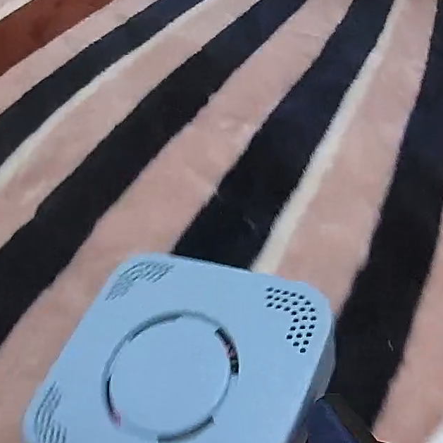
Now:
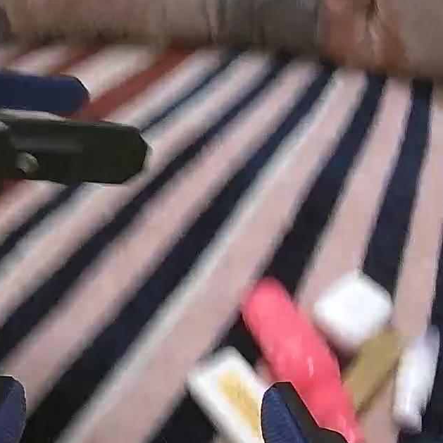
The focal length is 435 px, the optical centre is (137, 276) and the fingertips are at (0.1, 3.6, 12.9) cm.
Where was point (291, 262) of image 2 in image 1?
[373, 354]
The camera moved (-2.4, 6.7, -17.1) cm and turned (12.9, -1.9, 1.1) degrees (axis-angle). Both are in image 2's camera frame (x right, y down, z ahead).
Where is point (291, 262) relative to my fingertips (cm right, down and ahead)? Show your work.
Match in image 1: (373, 354)
Lens distortion: large, but it has little effect on this depth
Without the rotation = (373, 354) rotated by (-12.9, 1.9, -1.1) degrees = (412, 459)
Parallax in y = 459 - 262 = 197 px
Pixels from centre = 459 - 276 = 183 px
Depth = (focal length * move down - pixels from centre * move ahead) / parallax = (435 * 6.7 - 183 * (-17.1)) / 197 = (2914.5 - (-3129.3)) / 197 = 6043.8 / 197 = 30.7 cm
Right of the camera ~ 11.4 cm
Down from the camera ~ -1.0 cm
Offset = (right, down, depth) - fingertips = (11.4, -1.0, 30.7) - (0.1, 3.6, 12.9) = (11.3, -4.6, 17.8) cm
Would closing now pinch that exact spot? no
